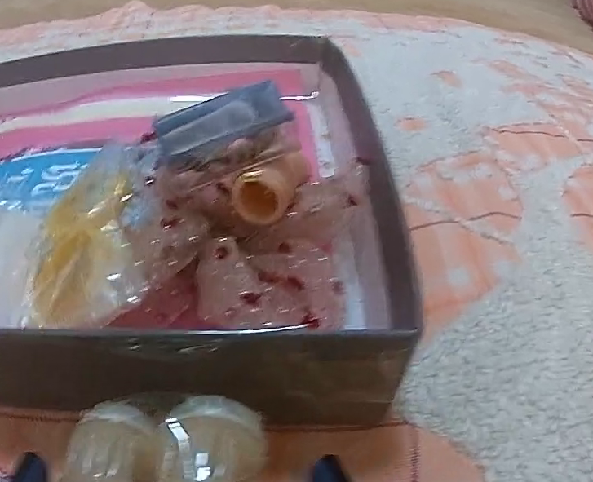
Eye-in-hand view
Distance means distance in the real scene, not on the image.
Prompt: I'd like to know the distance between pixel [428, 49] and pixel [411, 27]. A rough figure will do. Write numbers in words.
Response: Eighty-eight millimetres.

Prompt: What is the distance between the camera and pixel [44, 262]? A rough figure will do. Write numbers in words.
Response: One hundred forty-eight millimetres.

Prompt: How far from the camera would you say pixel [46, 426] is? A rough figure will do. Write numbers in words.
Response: One hundred twenty-one millimetres.

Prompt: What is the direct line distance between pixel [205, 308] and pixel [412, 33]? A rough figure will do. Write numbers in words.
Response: Four hundred five millimetres.

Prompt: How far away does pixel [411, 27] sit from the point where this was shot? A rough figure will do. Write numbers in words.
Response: Four hundred sixty-nine millimetres.

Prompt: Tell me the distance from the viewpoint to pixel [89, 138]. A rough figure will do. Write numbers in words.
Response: Two hundred fifty-two millimetres.

